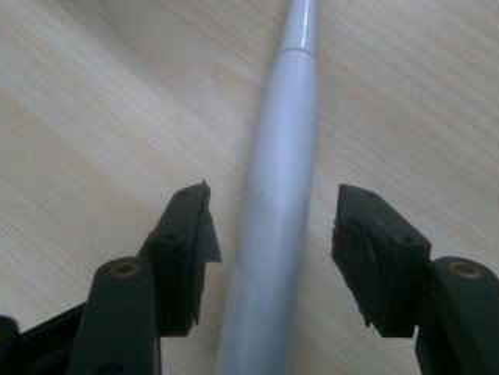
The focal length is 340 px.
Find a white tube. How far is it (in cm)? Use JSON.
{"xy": [256, 336], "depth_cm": 10.9}
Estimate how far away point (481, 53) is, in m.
0.161
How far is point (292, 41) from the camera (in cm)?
15.4
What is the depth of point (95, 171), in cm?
14.6
